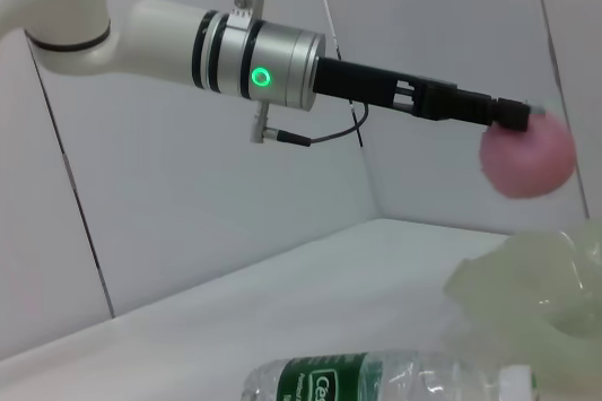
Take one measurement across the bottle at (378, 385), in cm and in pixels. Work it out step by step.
Real size ≈ 18.0 cm
Edge pixels: (245, 385), (535, 385)
Apparent size = 535 − 245 = 290 px
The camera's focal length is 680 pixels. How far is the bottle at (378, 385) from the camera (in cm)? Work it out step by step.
Distance from the camera = focal length × real size / apparent size = 680 × 18.0 / 290 = 42.2 cm
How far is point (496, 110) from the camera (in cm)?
50.3
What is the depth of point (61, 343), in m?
0.81
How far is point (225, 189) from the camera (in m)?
0.95
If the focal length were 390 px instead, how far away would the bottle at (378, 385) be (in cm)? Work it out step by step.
Distance from the camera = focal length × real size / apparent size = 390 × 18.0 / 290 = 24.2 cm
